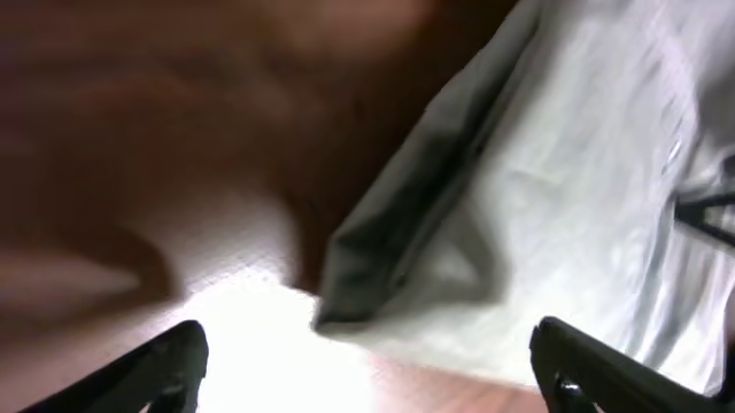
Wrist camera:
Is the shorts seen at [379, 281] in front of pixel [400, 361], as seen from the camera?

yes

